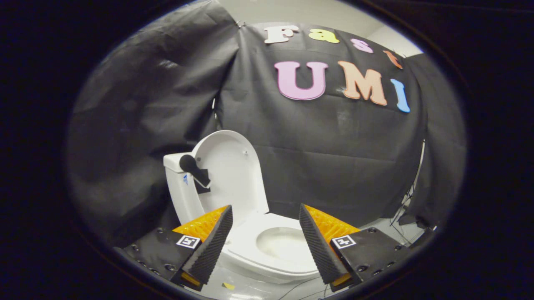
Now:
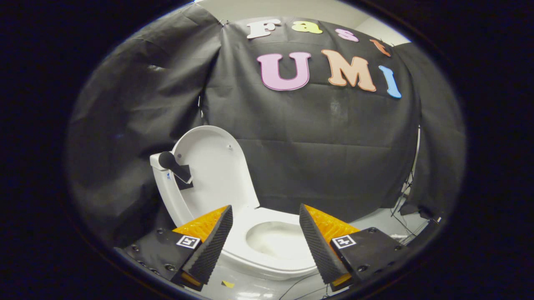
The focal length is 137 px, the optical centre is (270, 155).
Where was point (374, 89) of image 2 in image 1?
[385, 103]
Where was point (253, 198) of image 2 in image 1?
[263, 203]
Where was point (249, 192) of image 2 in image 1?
[260, 198]
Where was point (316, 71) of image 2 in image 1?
[332, 82]
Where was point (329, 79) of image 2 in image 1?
[344, 91]
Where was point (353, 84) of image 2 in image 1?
[365, 97]
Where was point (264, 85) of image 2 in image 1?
[280, 92]
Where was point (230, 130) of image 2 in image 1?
[245, 136]
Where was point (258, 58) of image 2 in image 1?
[276, 65]
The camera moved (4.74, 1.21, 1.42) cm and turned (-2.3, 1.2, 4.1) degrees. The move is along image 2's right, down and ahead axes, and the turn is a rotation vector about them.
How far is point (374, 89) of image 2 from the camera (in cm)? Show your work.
In image 1: (385, 103)
Lens distortion: too large to triangulate
Estimated depth ≈ 53.7 cm
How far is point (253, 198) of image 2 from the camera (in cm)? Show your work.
In image 1: (263, 203)
Lens distortion: too large to triangulate
Estimated depth ≈ 57.1 cm
